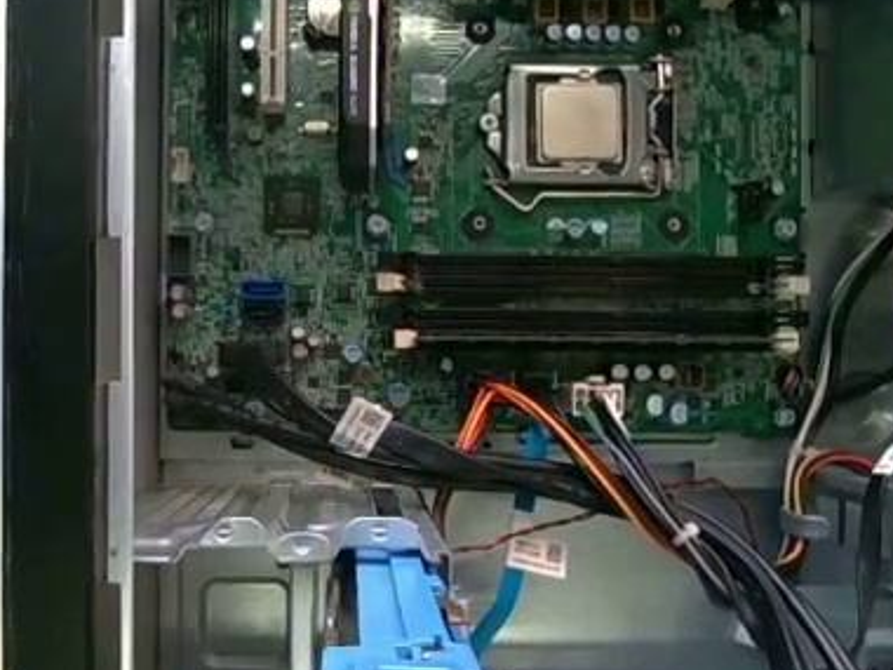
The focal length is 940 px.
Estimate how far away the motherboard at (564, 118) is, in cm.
36.1
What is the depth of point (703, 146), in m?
0.356
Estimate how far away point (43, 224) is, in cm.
19.8
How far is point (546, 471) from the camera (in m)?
0.307
